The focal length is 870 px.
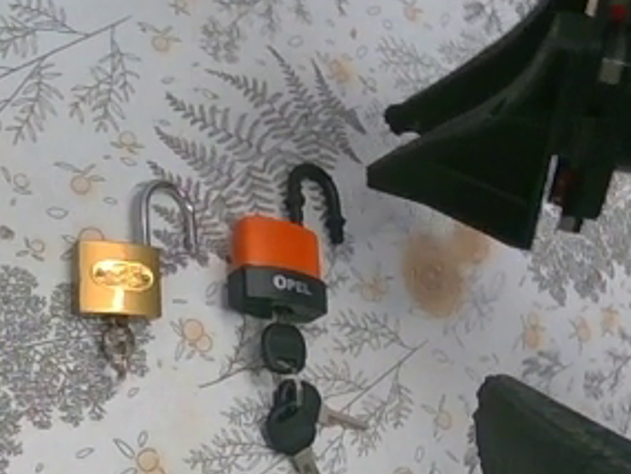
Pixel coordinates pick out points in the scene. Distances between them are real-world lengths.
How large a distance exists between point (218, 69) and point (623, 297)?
1.003ft

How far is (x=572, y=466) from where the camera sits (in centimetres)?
11.1

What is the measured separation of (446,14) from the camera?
21.64 inches

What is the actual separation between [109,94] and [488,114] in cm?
16.5

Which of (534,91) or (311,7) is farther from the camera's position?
(311,7)

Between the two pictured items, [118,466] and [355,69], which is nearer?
[118,466]

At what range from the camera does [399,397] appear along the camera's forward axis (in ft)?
1.43

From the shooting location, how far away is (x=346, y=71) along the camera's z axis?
482 millimetres

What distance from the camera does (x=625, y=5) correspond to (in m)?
0.33

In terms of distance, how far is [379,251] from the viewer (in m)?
0.46

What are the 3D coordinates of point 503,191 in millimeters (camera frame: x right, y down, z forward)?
(78, -19, 377)

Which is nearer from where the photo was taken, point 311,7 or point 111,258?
point 111,258

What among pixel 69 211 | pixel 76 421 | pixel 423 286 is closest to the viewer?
pixel 76 421

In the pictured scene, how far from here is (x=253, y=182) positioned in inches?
16.64

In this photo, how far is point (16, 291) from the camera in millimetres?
336

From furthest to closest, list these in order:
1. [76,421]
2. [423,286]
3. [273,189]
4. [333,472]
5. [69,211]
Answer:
[423,286]
[273,189]
[333,472]
[69,211]
[76,421]

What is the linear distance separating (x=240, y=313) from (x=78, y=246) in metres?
0.08

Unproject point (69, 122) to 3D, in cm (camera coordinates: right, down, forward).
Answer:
(-10.7, -5.0, 37.2)

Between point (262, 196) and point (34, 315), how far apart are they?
13.2cm

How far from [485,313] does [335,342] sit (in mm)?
109

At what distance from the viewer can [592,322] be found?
21.48 inches

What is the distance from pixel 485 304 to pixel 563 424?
381 mm

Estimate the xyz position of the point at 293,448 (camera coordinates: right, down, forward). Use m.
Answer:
(-0.010, 0.094, 0.385)
